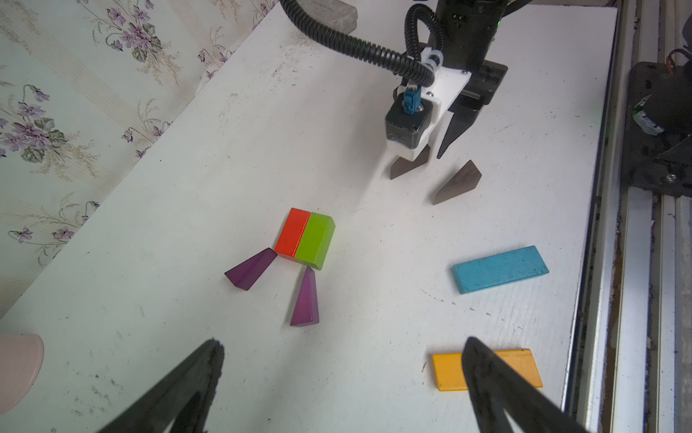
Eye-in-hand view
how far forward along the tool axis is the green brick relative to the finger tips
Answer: About 19.2 cm
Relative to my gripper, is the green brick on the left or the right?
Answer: Left
